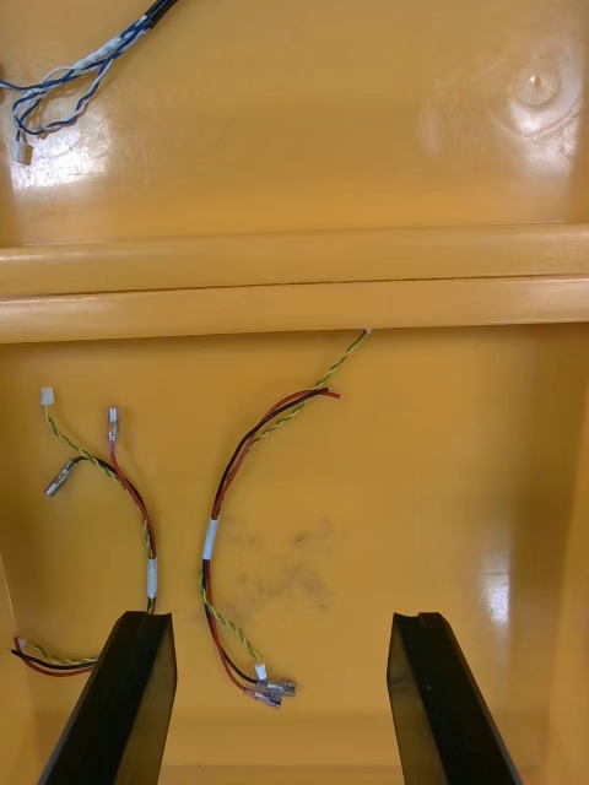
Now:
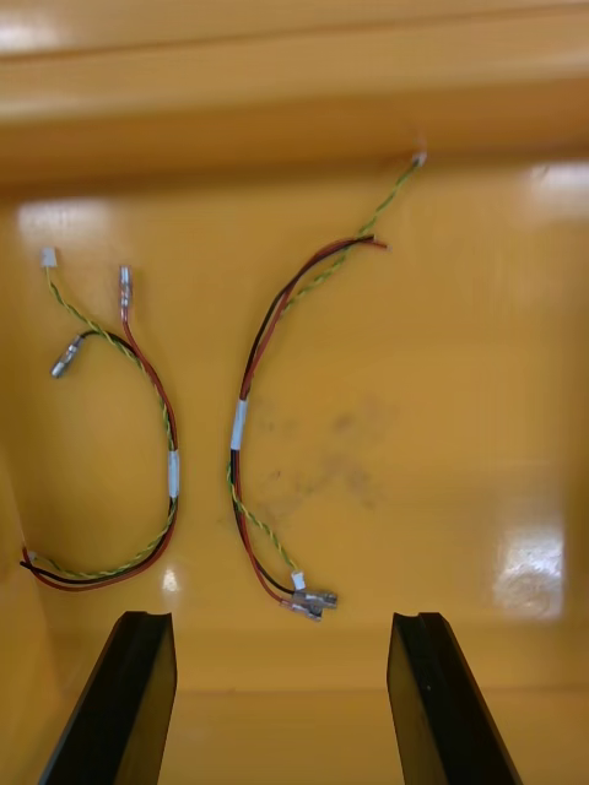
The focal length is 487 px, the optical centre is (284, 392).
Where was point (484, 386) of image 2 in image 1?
[423, 512]
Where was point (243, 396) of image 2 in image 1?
[214, 516]
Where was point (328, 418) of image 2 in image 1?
[288, 535]
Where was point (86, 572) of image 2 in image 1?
[71, 658]
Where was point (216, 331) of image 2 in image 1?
[192, 461]
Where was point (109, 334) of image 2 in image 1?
[98, 460]
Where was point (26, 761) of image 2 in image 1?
out of view
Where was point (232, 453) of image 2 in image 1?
[204, 562]
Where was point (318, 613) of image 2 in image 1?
[278, 701]
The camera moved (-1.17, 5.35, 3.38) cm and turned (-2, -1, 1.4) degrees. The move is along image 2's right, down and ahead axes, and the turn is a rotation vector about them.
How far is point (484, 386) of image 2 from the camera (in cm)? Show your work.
In image 1: (423, 512)
Lens distortion: small
Corrected for the turn = (423, 512) rotated by (2, 1, -1.4) degrees = (434, 491)
Disparity in y = 491 - 386 = 105 px
Pixels from centre = 491 - 392 = 99 px
Depth = (focal length * move down - pixels from centre * move ahead) / disparity = (487 * 5.35 - 99 * 3.38) / 105 = (2605.45 - 334.62) / 105 = 2270.83 / 105 = 21.6 cm
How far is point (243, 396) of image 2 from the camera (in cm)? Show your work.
In image 1: (214, 516)
Lens distortion: small
Corrected for the turn = (214, 516) rotated by (2, 1, -1.4) degrees = (226, 499)
Disparity in y = 499 - 396 = 103 px
Pixels from centre = 499 - 392 = 107 px
Depth = (focal length * move down - pixels from centre * move ahead) / disparity = (487 * 5.35 - 107 * 3.38) / 103 = (2605.45 - 361.66) / 103 = 2243.79 / 103 = 21.8 cm
